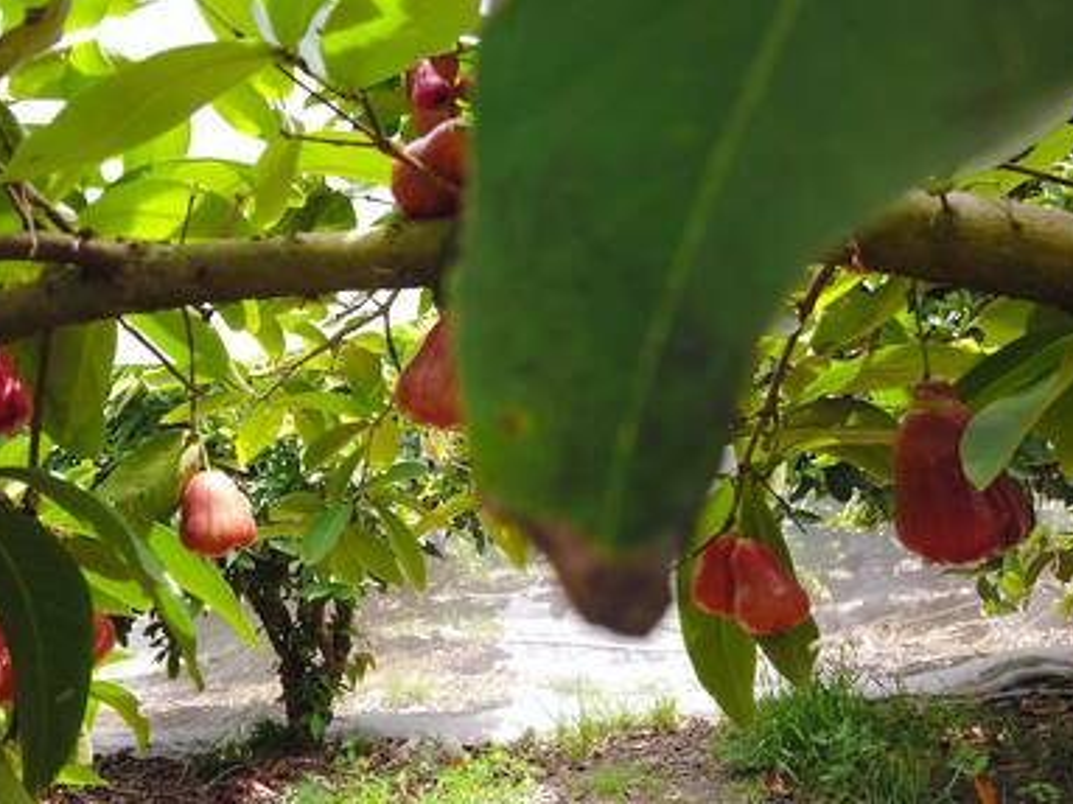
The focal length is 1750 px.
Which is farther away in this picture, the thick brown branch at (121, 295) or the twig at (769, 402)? the twig
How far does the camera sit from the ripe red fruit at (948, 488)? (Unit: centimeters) 63.9 cm
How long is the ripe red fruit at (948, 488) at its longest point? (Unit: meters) 0.067 m
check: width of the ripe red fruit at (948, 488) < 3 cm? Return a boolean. false
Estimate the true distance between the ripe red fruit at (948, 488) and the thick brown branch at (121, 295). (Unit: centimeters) 30.7 cm
